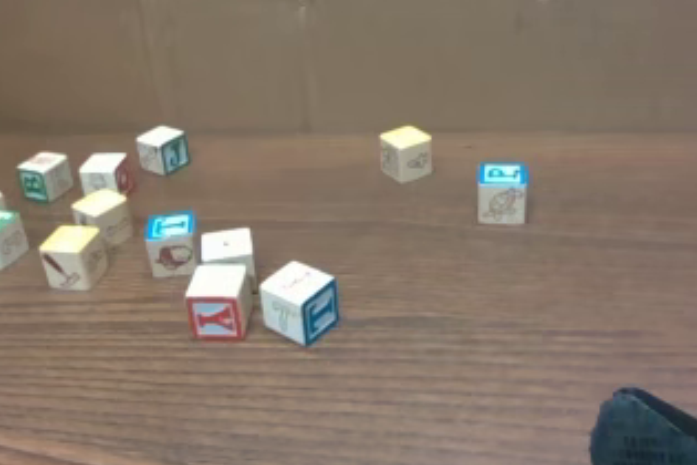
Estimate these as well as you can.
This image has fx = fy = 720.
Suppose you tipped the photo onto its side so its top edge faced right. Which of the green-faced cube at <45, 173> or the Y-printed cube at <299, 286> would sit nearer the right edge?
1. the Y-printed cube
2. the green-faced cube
2
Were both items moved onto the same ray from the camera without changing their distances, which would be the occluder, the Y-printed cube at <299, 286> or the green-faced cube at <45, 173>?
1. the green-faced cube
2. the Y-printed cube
2
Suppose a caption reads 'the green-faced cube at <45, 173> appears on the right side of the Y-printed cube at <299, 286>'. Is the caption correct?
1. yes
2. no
2
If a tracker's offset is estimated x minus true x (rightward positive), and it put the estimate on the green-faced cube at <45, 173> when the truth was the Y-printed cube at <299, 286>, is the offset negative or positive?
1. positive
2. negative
2
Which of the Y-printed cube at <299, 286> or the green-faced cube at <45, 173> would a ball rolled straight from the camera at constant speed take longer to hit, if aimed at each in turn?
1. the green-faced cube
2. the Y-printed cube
1
